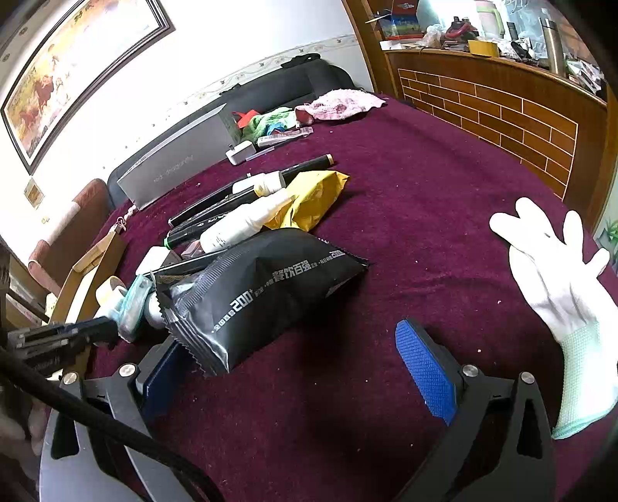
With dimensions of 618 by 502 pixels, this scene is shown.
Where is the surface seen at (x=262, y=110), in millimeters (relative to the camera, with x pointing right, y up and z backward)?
(-210, 870, -1249)

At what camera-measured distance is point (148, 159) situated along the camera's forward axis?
39.6 centimetres

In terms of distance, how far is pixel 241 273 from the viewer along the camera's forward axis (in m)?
0.103

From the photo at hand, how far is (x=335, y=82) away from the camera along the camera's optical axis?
1.165 metres

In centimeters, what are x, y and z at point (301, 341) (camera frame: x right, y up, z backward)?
(0.3, -5.6, -14.4)

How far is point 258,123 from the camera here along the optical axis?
0.503 metres

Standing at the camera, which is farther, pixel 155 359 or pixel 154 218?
pixel 154 218

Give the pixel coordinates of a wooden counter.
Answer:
(502, 116)

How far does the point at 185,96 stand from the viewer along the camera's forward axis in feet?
4.066

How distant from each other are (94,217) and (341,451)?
1.912 metres

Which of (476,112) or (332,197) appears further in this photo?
(476,112)

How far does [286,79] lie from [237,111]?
35.7 centimetres

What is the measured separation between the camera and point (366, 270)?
6.38 inches

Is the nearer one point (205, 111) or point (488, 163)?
point (488, 163)

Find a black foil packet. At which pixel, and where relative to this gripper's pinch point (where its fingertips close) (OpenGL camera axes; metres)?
(263,286), offset (-0.016, 0.022, 0.025)

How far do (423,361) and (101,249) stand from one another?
528 mm

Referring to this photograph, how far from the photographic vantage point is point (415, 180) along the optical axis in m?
0.206

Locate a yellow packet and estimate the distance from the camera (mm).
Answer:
(313, 197), 203 mm

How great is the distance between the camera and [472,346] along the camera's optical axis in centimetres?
9.9

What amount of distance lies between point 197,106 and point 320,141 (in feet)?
4.827
